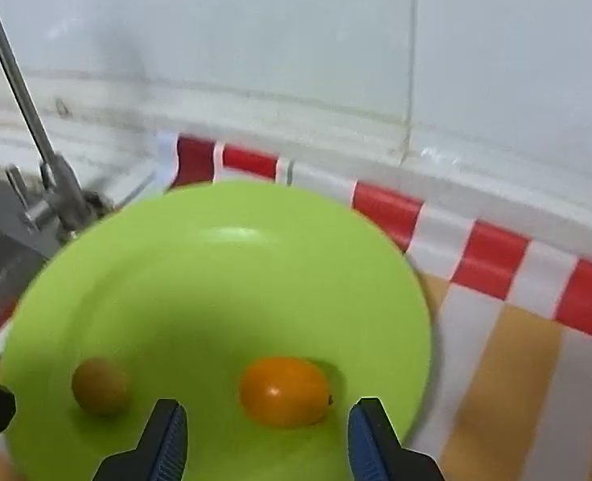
**Question:** Is an orange kumquat in the frame? Reply YES or NO.
**Answer:** YES

**Question:** Point to the lime-green plate, then give the depth in metres.
**Answer:** 178,273, 0.27 m

**Question:** Give a pixel on a small brownish-yellow fruit, and its distance along the optical axis in metres.
**Answer:** 100,384, 0.20 m

